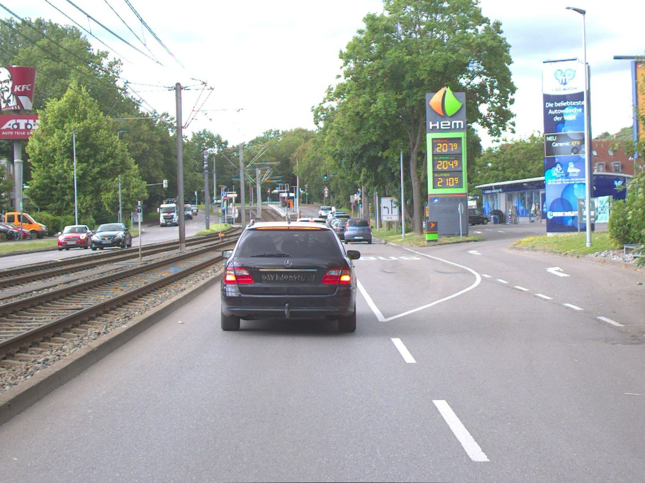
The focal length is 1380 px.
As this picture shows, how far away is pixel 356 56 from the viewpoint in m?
73.9

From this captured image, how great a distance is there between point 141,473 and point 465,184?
211 feet

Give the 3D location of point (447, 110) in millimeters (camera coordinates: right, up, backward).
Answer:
(6528, 6782, -71970)

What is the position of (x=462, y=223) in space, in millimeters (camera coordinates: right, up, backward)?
(7319, 900, -71818)

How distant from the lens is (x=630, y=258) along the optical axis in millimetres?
38022

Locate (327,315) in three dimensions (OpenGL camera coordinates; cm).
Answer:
(6, -90, -1684)

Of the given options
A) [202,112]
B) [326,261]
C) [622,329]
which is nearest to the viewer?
[326,261]

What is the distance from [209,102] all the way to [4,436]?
51511mm

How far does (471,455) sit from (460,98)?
63.7m

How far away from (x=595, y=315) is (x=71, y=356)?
33.8ft

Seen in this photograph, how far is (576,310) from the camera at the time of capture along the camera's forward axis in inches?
897

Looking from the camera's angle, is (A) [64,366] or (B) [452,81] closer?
(A) [64,366]

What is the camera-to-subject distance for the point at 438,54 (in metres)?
72.4

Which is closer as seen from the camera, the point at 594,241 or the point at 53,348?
the point at 53,348

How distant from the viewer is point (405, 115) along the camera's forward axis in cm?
7661

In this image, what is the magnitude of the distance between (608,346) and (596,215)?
40.1 metres

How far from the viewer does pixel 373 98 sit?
73676 millimetres

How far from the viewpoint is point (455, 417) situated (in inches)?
418

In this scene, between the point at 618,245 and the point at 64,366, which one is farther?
the point at 618,245

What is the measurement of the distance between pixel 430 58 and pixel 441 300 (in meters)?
48.1

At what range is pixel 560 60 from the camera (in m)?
59.1

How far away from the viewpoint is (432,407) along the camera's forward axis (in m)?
11.2

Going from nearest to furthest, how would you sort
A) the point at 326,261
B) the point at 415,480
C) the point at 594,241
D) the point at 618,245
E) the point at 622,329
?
the point at 415,480
the point at 326,261
the point at 622,329
the point at 618,245
the point at 594,241
